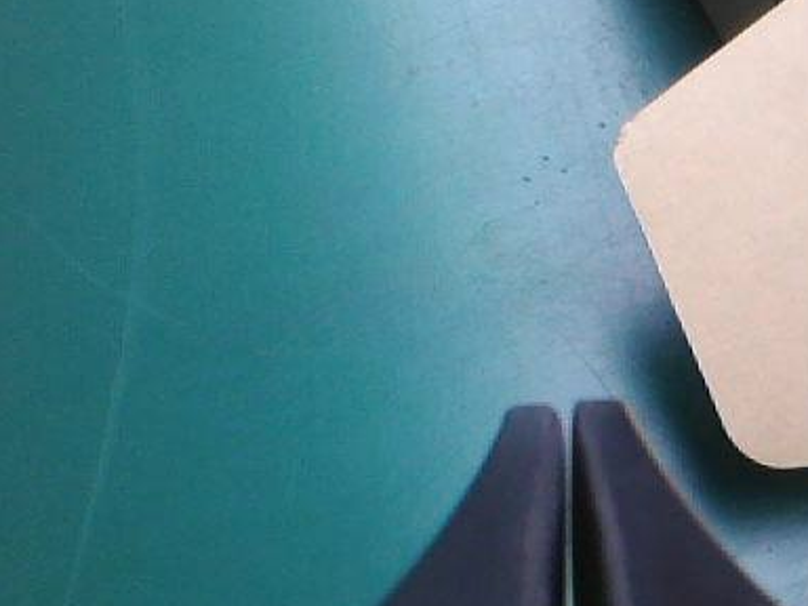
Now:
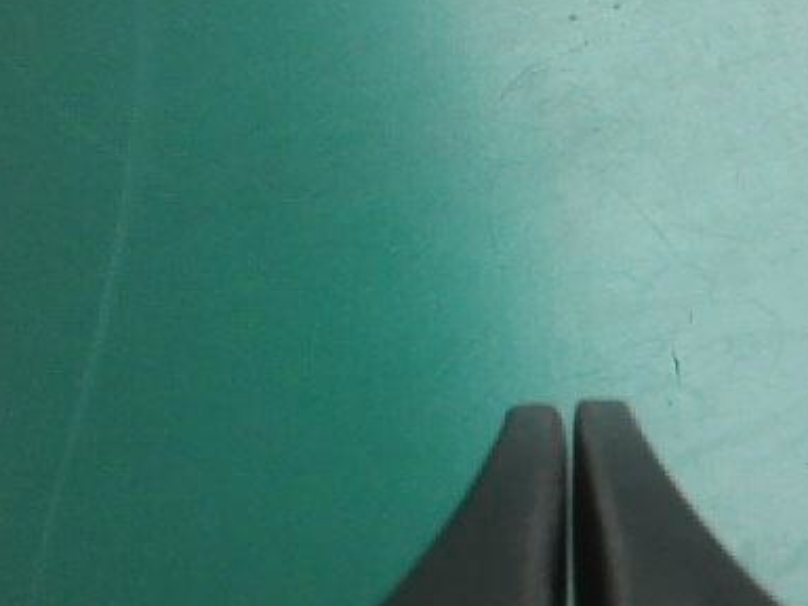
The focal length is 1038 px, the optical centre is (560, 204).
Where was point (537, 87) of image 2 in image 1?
[495, 242]
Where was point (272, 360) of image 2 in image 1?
[259, 491]
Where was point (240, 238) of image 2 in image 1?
[231, 377]
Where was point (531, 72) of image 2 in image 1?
[489, 228]
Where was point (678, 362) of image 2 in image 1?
hidden
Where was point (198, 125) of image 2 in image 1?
[193, 271]
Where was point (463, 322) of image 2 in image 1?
[429, 457]
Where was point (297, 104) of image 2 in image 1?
[283, 253]
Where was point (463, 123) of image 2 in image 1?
[430, 273]
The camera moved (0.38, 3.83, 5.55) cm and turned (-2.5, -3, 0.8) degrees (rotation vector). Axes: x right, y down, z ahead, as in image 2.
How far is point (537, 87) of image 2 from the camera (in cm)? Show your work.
In image 1: (495, 242)
Lens distortion: small
Corrected for the turn = (495, 242) rotated by (2.5, 3, -0.8) degrees = (550, 197)
Parallax in y = 197 − 87 = 110 px
Pixels from centre = 197 − 204 = -7 px
Depth = (focal length × move down − pixels from centre × move ahead) / parallax = (1038 × 3.83 − (-7) × 5.55) / 110 = (3975.54 − (-38.85)) / 110 = 4014.39 / 110 = 36.5 cm
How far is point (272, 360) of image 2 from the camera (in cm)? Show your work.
In image 1: (259, 491)
Lens distortion: small
Corrected for the turn = (259, 491) rotated by (2.5, 3, -0.8) degrees = (324, 443)
Parallax in y = 443 − 360 = 83 px
Pixels from centre = 443 − 204 = 239 px
Depth = (focal length × move down − pixels from centre × move ahead) / parallax = (1038 × 3.83 − 239 × 5.55) / 83 = (3975.54 − 1326.45) / 83 = 2649.09 / 83 = 31.9 cm
